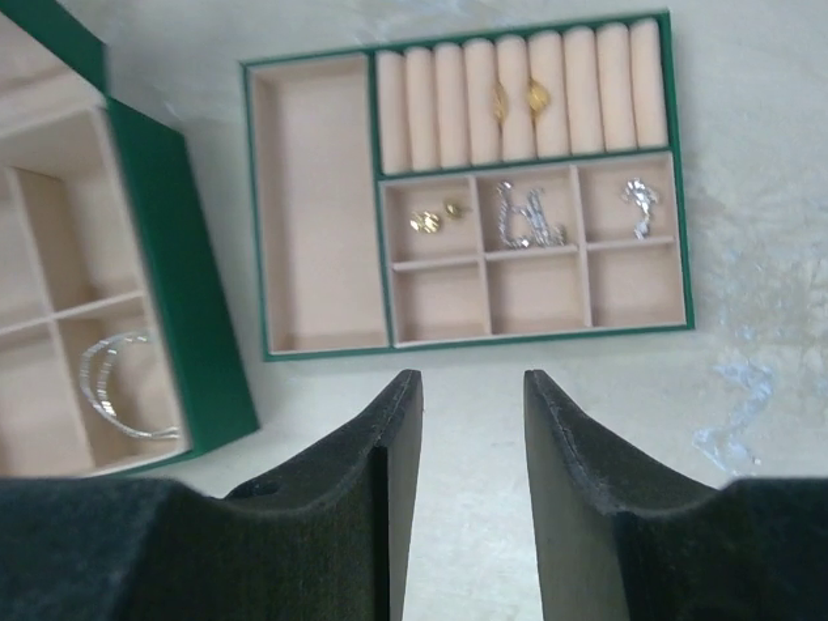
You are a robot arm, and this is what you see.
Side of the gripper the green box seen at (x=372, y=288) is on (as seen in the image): left
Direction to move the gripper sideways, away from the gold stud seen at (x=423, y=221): right.
